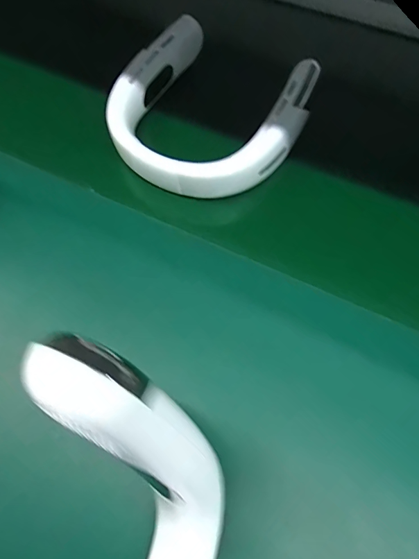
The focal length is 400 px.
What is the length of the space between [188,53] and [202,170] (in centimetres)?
19.0

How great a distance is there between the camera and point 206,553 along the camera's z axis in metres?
0.24

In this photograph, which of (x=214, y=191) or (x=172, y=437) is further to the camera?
(x=214, y=191)

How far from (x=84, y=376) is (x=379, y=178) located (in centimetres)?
80.2

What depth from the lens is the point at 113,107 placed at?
40.7cm

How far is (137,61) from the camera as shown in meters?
0.43

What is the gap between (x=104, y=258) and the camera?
0.44 m

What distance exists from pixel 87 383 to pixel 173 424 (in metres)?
0.05

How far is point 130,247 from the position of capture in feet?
1.44

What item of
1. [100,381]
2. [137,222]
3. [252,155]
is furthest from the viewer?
[137,222]

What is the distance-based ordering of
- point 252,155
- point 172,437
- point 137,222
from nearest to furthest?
point 172,437, point 252,155, point 137,222

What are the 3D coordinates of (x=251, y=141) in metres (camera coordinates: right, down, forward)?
(0.040, -0.133, 0.383)

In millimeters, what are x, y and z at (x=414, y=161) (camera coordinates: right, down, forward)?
(403, -231, 780)

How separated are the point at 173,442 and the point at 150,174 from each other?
0.28m

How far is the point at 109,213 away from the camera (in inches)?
16.08

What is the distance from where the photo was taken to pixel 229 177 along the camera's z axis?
0.38 meters

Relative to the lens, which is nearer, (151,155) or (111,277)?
(151,155)

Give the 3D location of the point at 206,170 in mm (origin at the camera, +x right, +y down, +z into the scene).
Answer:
(-3, -103, 374)

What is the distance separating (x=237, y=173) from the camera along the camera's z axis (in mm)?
381

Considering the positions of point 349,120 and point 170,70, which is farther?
point 349,120

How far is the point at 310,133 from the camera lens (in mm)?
738

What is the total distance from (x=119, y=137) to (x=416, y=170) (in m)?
0.63

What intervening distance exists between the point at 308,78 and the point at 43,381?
39.2 centimetres
